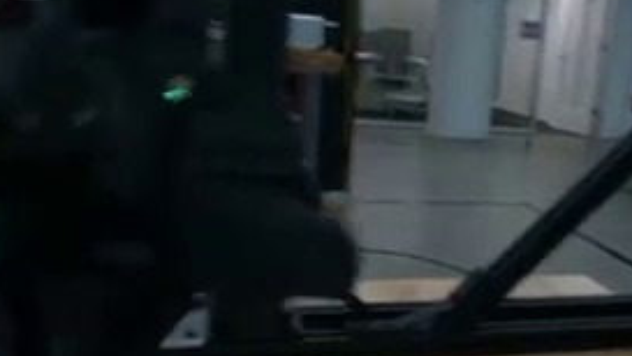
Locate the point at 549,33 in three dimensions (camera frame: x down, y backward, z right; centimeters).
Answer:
(-98.3, -501.7, 157.4)

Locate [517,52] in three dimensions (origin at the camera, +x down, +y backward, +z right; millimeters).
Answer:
(-861, -5076, 1366)

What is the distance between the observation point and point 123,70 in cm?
25.8

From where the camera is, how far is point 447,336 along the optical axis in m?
0.530

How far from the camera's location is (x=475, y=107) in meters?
5.090

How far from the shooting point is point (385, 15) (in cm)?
512.3

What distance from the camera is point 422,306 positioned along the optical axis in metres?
0.567

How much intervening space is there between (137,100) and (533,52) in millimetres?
5098

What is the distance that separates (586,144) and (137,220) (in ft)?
16.984

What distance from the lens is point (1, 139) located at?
0.227 m

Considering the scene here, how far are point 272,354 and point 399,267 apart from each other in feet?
8.588

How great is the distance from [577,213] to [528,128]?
4.793 metres

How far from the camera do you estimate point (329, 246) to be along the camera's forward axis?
24.3cm

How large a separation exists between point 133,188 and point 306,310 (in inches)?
13.01

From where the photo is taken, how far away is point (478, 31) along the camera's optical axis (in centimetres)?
507.5

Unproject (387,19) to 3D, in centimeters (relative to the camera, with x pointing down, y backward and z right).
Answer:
(-104.1, -512.3, 49.0)

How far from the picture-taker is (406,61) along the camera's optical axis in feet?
16.856
